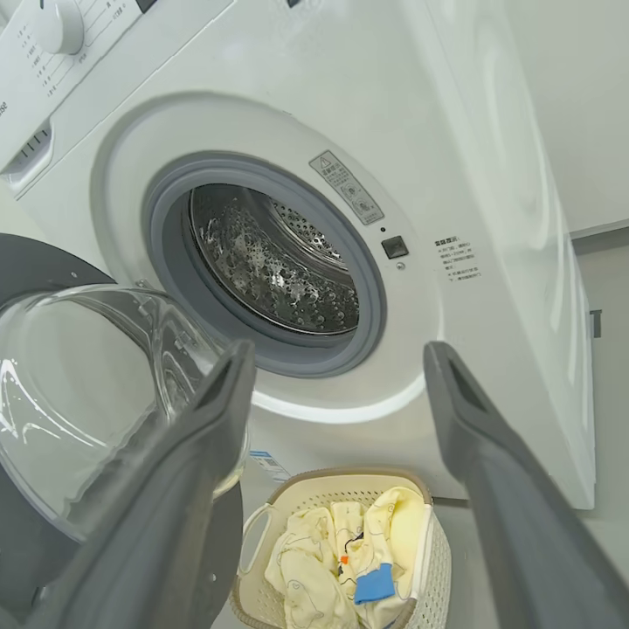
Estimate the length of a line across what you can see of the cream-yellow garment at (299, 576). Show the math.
Real size ≈ 8.7 cm
Edges: (271, 584), (335, 568)
Apparent size = √((335 − 271)² + (584 − 568)²) = 66 px
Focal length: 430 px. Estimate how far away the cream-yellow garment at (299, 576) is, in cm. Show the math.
Depth = focal length × real size ÷ apparent size = 430 × 8.7 ÷ 66 = 56.7 cm
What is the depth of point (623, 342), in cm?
73.8
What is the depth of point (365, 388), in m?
0.564
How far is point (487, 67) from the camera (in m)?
0.427
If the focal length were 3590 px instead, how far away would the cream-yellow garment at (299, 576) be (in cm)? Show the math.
Depth = focal length × real size ÷ apparent size = 3590 × 8.7 ÷ 66 = 473.2 cm
